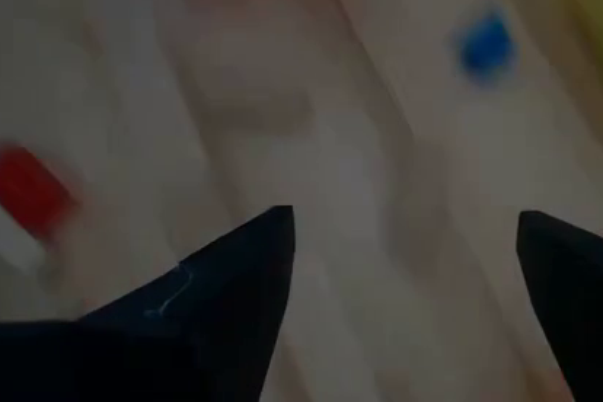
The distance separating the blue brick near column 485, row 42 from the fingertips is 9.0 inches.
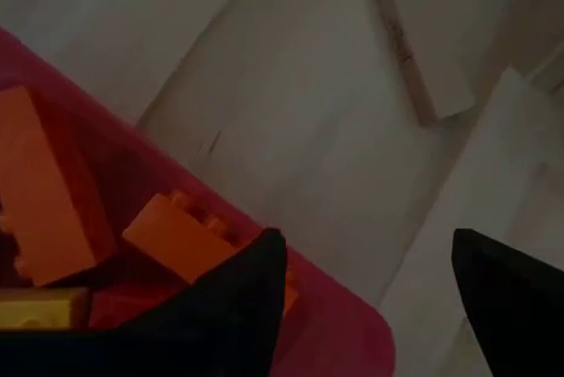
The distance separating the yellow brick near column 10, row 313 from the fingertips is 4.3 inches.
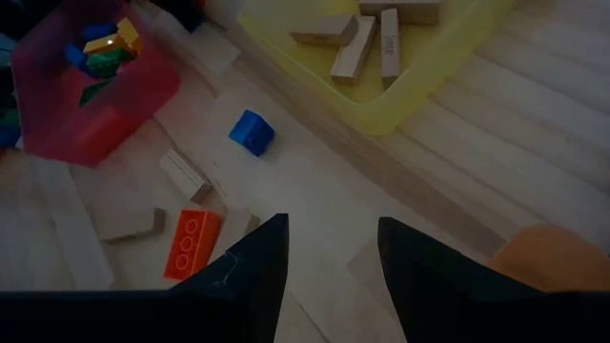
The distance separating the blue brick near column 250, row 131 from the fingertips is 7.7 inches.
